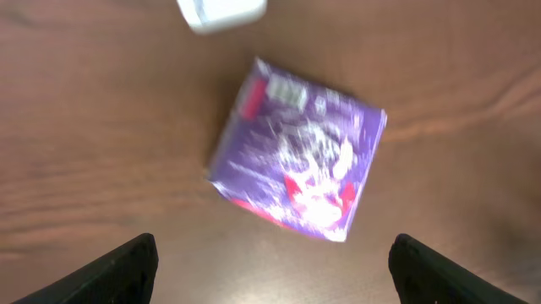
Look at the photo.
1. Does the end effector have to travel left to line up with the purple packet at 293,156?
No
2. Estimate how much forward motion is left before the fingertips come level with the purple packet at 293,156. I need it in inches. Round it. Number only.
5
